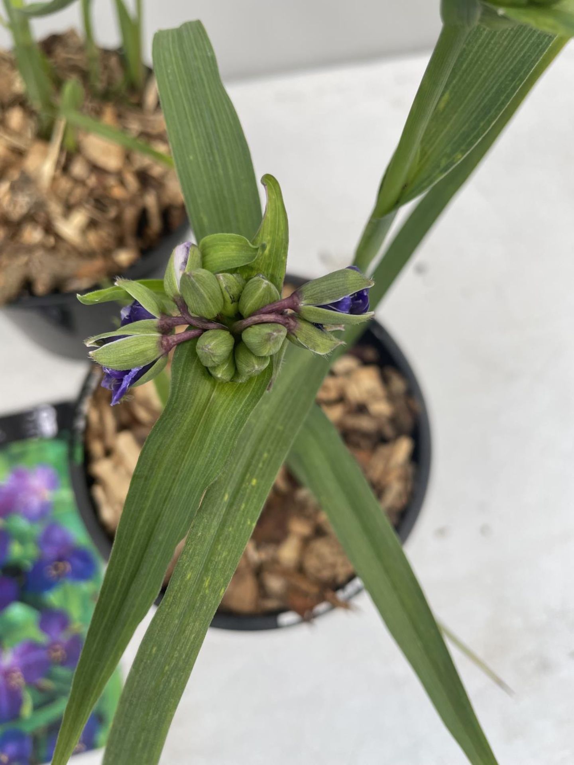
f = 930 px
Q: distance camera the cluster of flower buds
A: I'd say 19.6 cm.
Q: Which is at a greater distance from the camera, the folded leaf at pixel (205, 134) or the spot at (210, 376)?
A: The folded leaf at pixel (205, 134) is further.
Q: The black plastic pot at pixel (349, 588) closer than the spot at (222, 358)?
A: no
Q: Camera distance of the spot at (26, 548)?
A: The camera is 38.9 cm from the spot at (26, 548).
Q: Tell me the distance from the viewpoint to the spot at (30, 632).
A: 37.5 cm or so.
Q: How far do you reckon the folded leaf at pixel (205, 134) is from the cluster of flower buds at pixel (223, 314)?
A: Around 5.8 cm.
